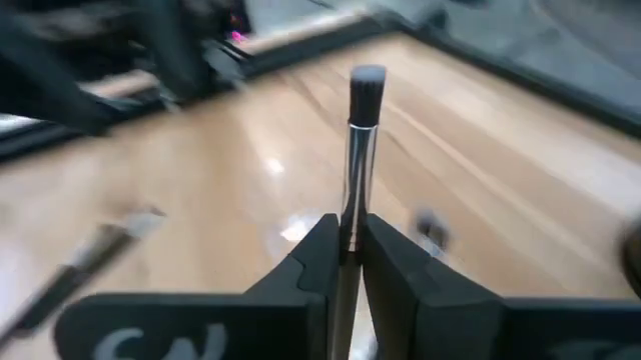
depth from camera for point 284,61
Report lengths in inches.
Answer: ~21.6 inches
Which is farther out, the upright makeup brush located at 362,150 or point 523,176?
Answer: point 523,176
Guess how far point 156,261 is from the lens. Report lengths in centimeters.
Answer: ~29.5 centimeters
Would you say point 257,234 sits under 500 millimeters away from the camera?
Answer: yes
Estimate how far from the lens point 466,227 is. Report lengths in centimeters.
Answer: ~27.8 centimeters
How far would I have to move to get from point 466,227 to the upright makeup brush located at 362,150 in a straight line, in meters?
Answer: ~0.233 meters
